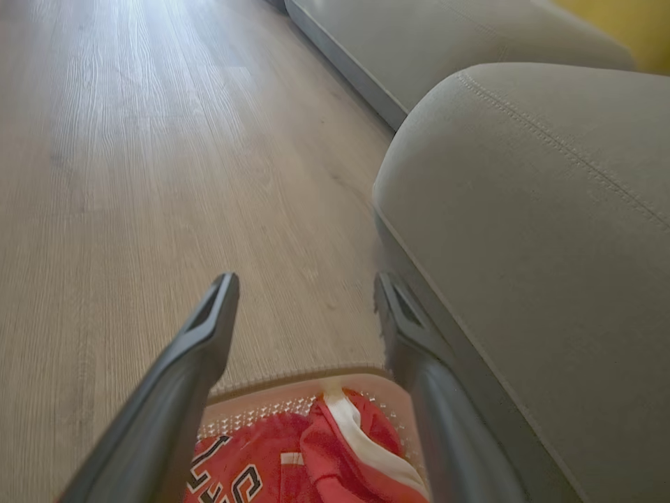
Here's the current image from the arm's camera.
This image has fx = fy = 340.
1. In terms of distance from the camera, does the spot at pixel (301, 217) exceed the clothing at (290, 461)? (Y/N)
Y
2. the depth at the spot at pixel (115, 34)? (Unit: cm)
About 101 centimeters.
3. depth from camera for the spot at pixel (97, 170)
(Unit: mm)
Close to 618 millimeters.
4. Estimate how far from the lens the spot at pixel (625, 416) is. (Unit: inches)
12 inches from the camera.
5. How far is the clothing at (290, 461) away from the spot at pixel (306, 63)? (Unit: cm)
~120 centimeters
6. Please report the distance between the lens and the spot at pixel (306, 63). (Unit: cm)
Somewhere near 116 centimeters.
